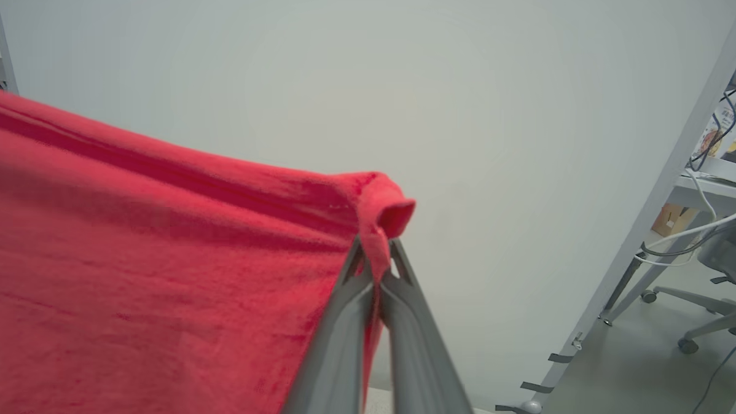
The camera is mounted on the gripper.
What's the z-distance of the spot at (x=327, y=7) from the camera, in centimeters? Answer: approx. 40.0 centimeters
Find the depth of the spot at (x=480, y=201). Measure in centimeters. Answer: approx. 45.3 centimeters
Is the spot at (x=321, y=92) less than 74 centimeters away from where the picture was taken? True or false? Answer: true
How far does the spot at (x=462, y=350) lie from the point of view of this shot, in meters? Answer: approx. 0.566 meters
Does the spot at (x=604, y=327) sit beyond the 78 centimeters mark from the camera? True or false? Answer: true
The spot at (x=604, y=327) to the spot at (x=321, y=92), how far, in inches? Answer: approx. 67.6 inches
